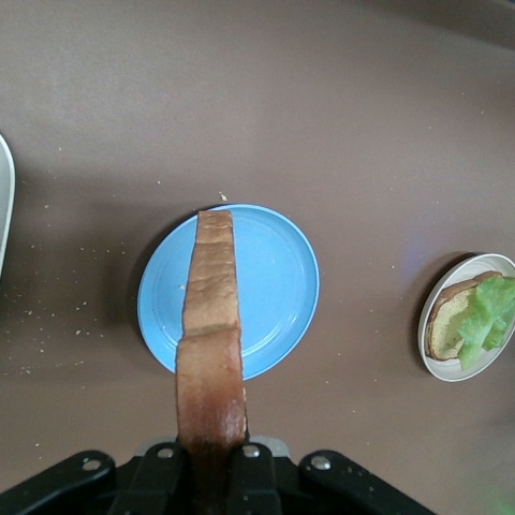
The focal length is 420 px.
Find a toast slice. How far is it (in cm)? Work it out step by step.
Position in the image: (444, 342)
Endpoints: (431, 356), (474, 277)
Size in the image = √((474 − 431)² + (356 − 277)²) = 90 px
Actual size ≈ 12.7 cm
Distance = focal length × actual size / size in the image = 420 × 12.7 / 90 = 59.3 cm
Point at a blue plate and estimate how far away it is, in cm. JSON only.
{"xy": [277, 268], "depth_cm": 45.8}
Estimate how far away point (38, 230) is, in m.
0.362
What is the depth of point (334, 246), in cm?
49.0
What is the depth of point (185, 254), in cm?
41.1
